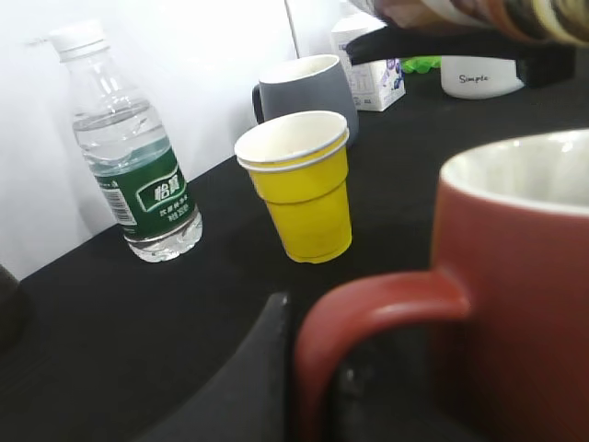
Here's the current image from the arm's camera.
1. what is distance of the spot at pixel (x=124, y=89) to the camera
Give it in centimetres. Answer in a sentence.
I'd estimate 31.0 cm.
2. Is the yellow paper cup @ (x=299, y=184) nearer the camera than the grey mug @ (x=308, y=92) is?
Yes.
3. farther from camera: the spot at pixel (x=218, y=333) than the spot at pixel (x=335, y=348)?
Yes.
4. Of the spot at pixel (x=179, y=181) and the spot at pixel (x=398, y=384), which has the smaller depth? Answer in a sentence.
It looks like the spot at pixel (x=398, y=384) is nearer.
5. Kindly provide the distance between the grey mug @ (x=308, y=92) and the yellow paper cup @ (x=299, y=184). Give it in centimetres. Tell me briefly.
~16.9 cm
